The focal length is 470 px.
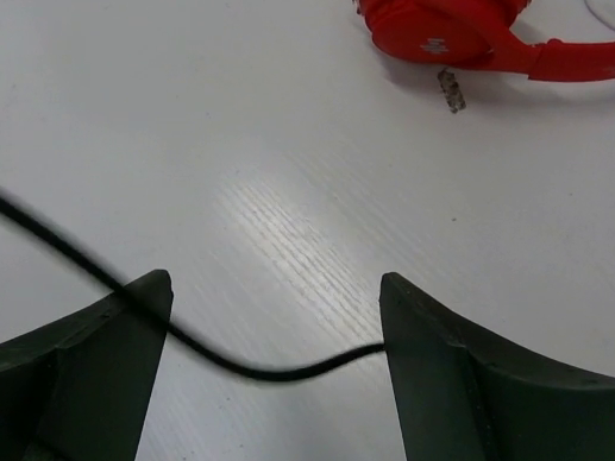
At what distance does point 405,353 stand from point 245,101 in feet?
0.756

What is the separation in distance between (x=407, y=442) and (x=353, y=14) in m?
0.277

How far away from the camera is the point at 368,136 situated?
0.279 metres

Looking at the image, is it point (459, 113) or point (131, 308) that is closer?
point (131, 308)

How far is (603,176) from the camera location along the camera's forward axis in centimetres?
24.4

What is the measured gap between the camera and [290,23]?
0.319 metres

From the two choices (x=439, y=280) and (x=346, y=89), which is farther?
(x=346, y=89)

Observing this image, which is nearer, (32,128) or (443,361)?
(443,361)

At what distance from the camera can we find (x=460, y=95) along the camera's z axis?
27.5 cm

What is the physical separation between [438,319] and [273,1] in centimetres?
29.6

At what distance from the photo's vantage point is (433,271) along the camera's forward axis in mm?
246

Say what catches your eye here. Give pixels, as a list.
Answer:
- thin dark cable (258,370)

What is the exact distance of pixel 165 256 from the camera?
11.05 inches

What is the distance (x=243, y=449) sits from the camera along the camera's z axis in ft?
0.775

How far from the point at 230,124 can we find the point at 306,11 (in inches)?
3.86

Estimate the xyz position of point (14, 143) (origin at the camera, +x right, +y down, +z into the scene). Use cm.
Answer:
(-21.8, -6.5, 33.7)

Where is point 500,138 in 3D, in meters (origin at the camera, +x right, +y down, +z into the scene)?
(0.107, -0.051, 0.262)

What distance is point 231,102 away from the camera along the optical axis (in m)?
0.307
